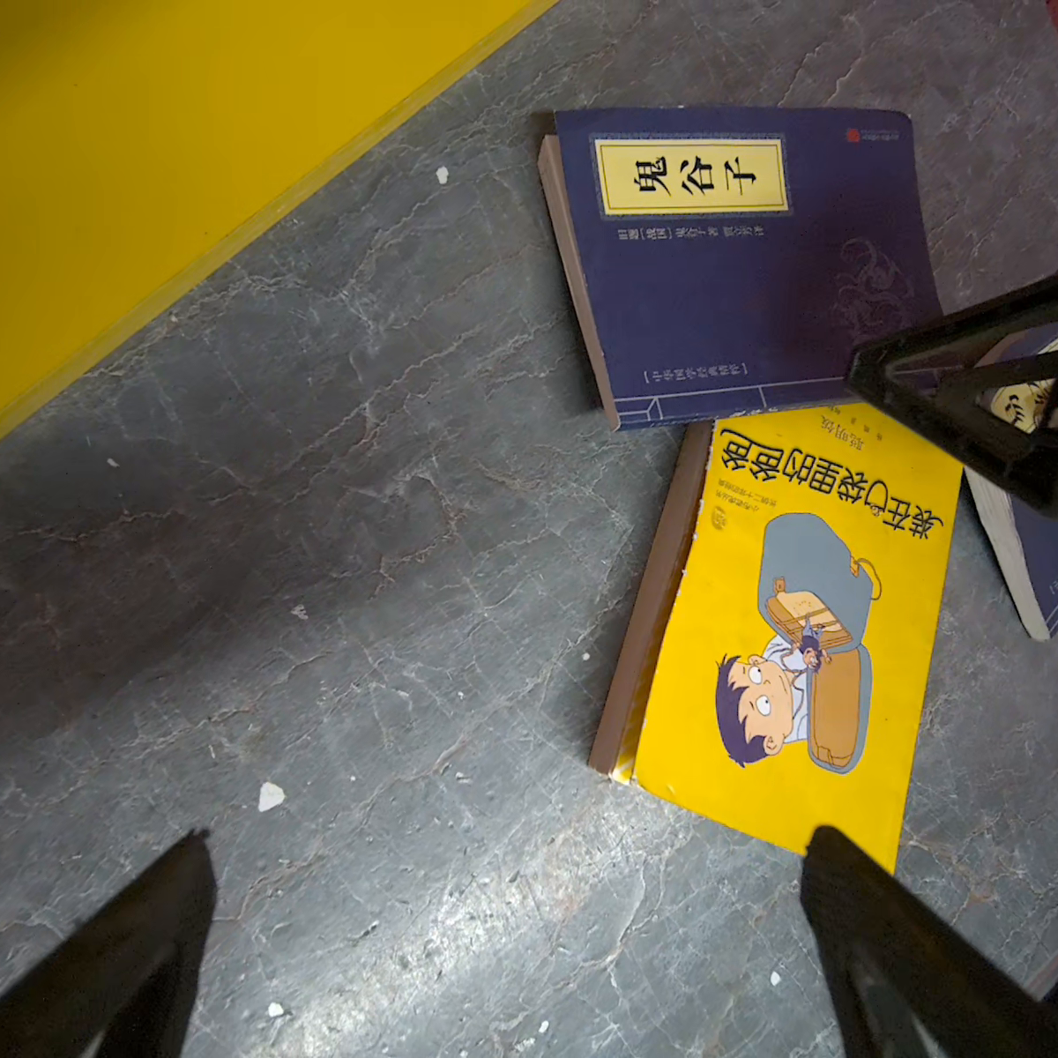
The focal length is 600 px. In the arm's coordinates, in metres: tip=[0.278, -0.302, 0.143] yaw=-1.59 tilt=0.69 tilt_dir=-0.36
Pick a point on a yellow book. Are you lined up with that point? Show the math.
Yellow book: at (796, 642)
Spot straight below the gripper: (406, 741)
Offset right in the image ≈ 0.158 m
Offset up in the image ≈ 0.033 m
Image right, in the arm's axes = (cos(yaw), sin(yaw)) = (cos(-1.59), sin(-1.59)) = (-0.019, -1.000)
Image up, in the arm's axes = (-sin(yaw), cos(yaw)) = (1.000, -0.019)
Move = offset right × image right + offset up × image up = 0.158 × (-0.019, -1.000) + 0.033 × (1.000, -0.019) = (0.030, -0.159) m
Target = tip + move = (0.278, -0.302) + (0.030, -0.159) = (0.308, -0.461) m
Distance to move = √(0.030² + (-0.159)²) = 0.162 m
Lined up (within 0.02 m)? 0.162 ≥ 0.02, so no
